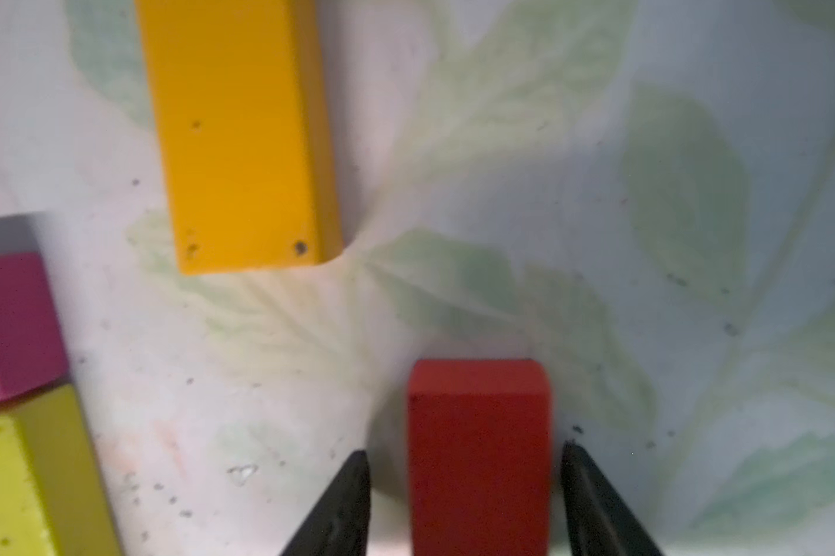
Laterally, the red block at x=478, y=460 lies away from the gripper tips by 0.1 cm right.
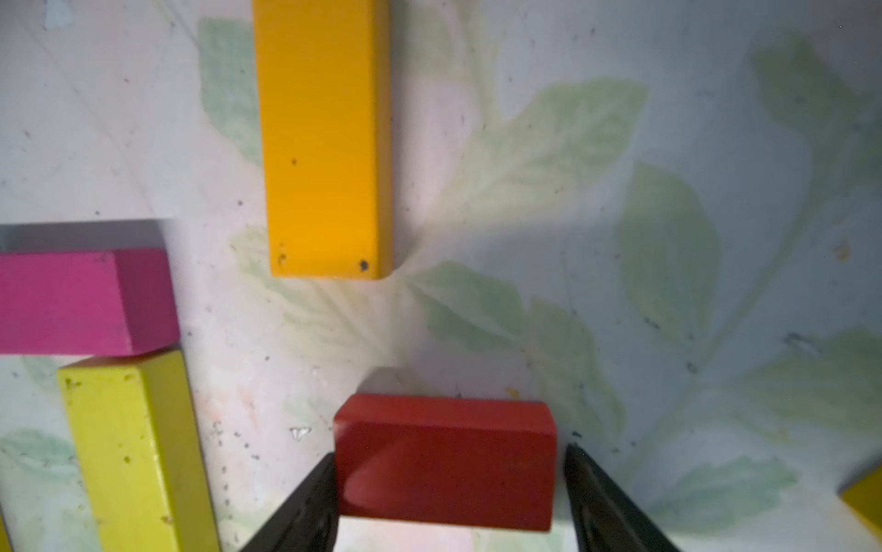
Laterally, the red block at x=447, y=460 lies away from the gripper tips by 0.3 cm left.
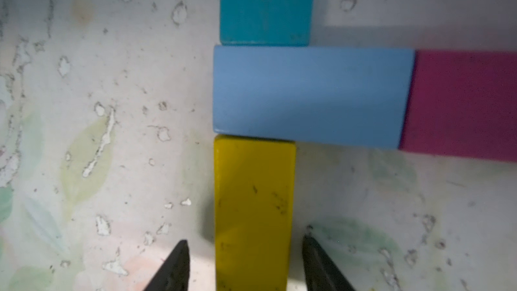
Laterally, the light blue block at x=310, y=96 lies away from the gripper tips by 1.7 cm right.
